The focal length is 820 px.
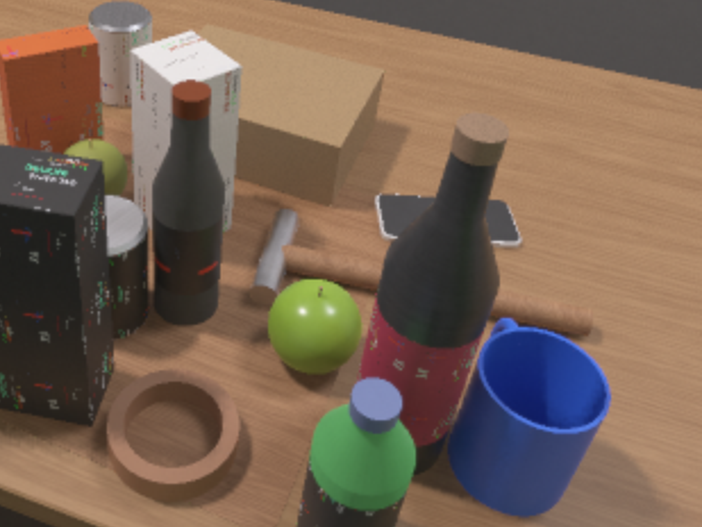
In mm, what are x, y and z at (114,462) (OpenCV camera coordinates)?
(-176, 147, 617)

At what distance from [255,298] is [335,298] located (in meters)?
0.105

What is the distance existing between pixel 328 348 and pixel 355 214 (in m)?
0.236

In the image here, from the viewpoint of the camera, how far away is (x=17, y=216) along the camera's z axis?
0.500 m

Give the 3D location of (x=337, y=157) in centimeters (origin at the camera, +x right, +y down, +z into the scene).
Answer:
(-1.4, -10.7, 83.5)

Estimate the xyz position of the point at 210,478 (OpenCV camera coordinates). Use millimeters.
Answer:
(-104, 155, 618)

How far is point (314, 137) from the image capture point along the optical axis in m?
0.831

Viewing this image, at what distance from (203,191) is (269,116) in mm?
231

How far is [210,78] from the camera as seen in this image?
2.234 ft

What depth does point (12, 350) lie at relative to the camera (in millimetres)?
593

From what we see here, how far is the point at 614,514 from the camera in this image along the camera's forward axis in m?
0.678

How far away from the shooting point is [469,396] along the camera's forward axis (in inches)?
25.15

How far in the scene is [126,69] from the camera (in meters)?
0.921

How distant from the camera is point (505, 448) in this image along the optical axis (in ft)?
2.020

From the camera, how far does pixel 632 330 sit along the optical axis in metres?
0.820
